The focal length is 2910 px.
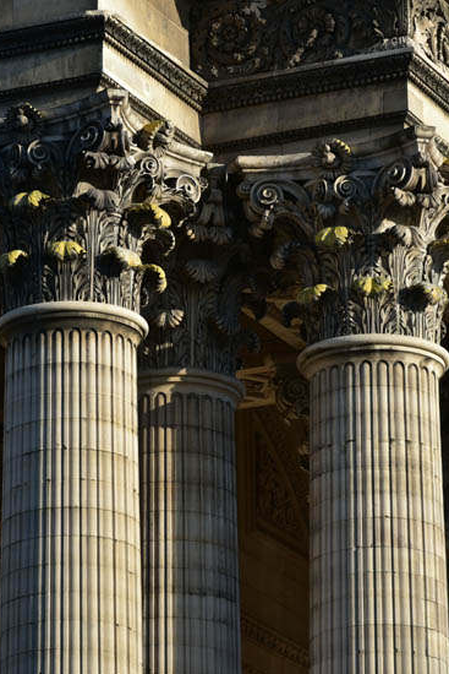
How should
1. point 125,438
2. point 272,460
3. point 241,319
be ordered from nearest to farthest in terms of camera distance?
point 125,438 → point 241,319 → point 272,460

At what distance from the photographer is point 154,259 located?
141ft

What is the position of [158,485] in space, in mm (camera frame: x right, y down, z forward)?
(-973, 2189, 42902)

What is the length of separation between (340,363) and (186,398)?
252cm

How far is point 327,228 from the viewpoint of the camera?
140 ft

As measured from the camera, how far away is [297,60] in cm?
4416

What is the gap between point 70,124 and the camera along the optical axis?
41781 millimetres

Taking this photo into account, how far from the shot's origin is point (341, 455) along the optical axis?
42.0m

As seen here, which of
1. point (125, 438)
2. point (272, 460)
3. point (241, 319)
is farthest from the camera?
point (272, 460)

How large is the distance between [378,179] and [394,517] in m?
5.00

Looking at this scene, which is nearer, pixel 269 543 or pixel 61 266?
pixel 61 266

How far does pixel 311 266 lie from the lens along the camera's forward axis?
43.0 meters

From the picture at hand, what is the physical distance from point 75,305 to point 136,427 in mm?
1940

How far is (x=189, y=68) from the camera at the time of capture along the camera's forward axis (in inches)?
1747

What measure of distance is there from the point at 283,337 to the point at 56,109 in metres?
10.5

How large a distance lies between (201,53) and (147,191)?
12.1 feet

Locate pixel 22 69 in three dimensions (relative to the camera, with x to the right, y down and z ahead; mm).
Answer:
(-2962, -3922, 42750)

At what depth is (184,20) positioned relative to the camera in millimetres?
44599

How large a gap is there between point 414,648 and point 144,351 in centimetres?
624

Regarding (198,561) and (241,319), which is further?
(241,319)

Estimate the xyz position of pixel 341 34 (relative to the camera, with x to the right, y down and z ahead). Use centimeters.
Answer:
(177, -456, 4404)

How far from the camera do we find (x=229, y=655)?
42463 mm

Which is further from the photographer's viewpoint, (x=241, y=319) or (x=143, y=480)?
(x=241, y=319)
